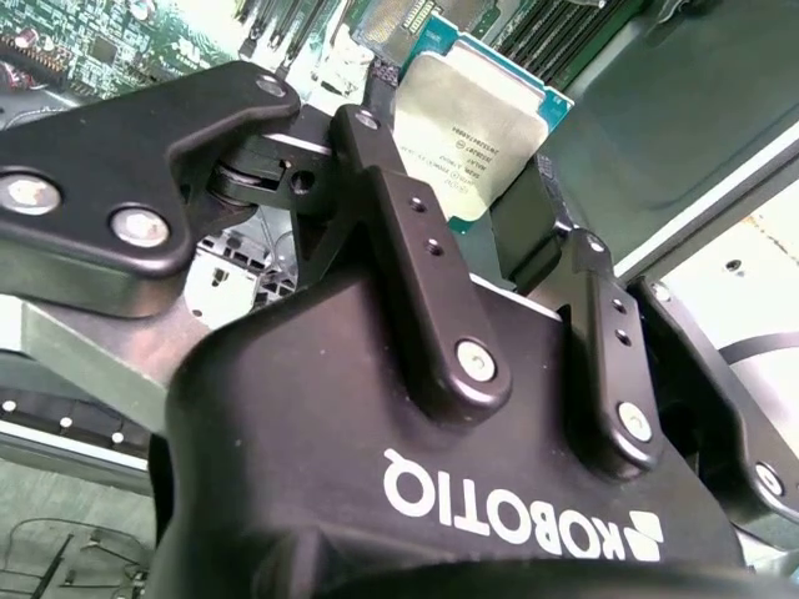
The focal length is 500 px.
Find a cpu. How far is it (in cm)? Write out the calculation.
Location: (482, 114)
Edges: (398, 87), (522, 169)
Size in the image = √((522 - 398)² + (169 - 87)²) = 149 px
Physical size ≈ 4.0 cm
Distance = focal length × physical size / size in the image = 500 × 4.0 / 149 = 13.4 cm
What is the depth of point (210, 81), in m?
0.089
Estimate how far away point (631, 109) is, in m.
0.238
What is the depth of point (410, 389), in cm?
6.3
